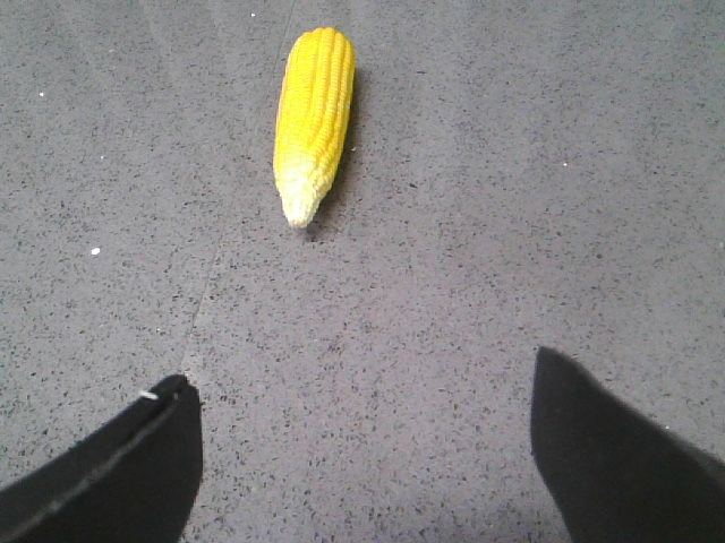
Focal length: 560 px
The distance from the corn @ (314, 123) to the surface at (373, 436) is 19.9 centimetres.
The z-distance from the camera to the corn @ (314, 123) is 36.3 centimetres.
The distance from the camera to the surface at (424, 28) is 50.1 centimetres.
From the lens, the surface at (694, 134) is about 39.8 centimetres away.
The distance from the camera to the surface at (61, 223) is 37.5 centimetres.
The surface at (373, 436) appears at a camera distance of 27.8 centimetres.
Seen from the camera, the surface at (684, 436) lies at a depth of 27.0 centimetres.
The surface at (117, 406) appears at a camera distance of 29.5 centimetres.
